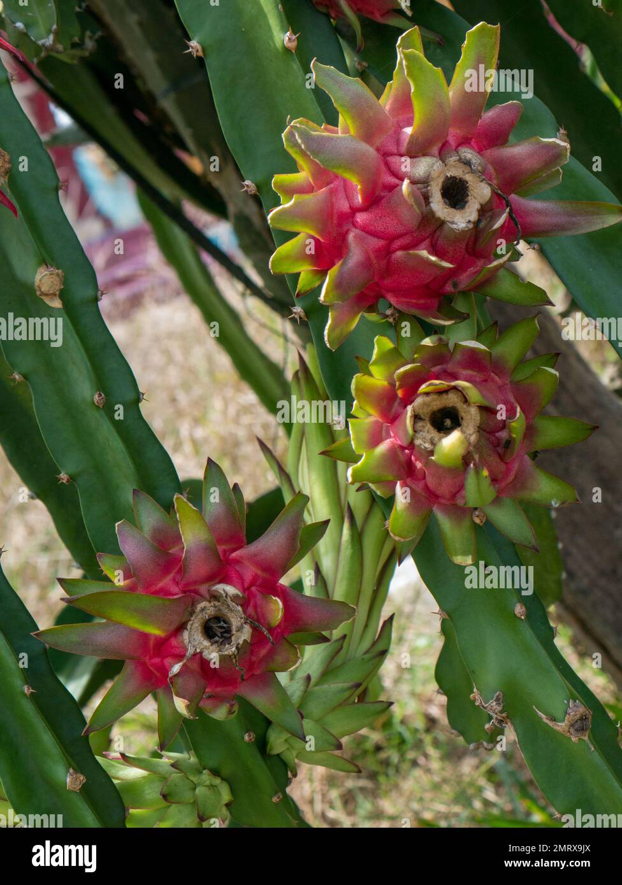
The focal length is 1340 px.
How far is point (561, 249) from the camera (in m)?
0.620
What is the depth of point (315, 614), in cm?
56.3
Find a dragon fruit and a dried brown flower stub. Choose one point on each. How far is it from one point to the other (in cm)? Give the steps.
Dragon fruit: at (199, 609), depth ~ 55.0 cm
Dried brown flower stub: at (572, 722), depth ~ 56.3 cm
Difference in the image plane ~ 16.4 cm
Depth difference = 56.3 - 55.0 = 1.3 cm
Straight-line distance = sqrt(difference in the image plane**2 + depth difference**2) = sqrt(16.4**2 + 1.3**2) = 16.5 cm
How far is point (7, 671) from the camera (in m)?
0.610
